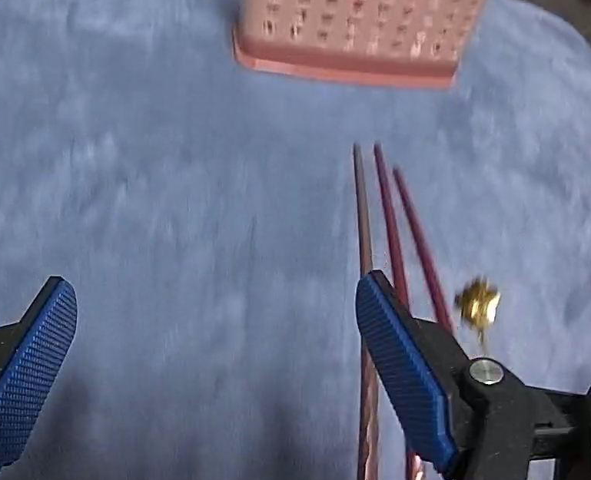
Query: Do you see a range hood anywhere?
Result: nope
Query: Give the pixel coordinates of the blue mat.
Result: (134, 153)
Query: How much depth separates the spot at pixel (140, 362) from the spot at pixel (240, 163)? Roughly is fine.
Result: 74 mm
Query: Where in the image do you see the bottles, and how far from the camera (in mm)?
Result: I can't find the bottles in this picture.
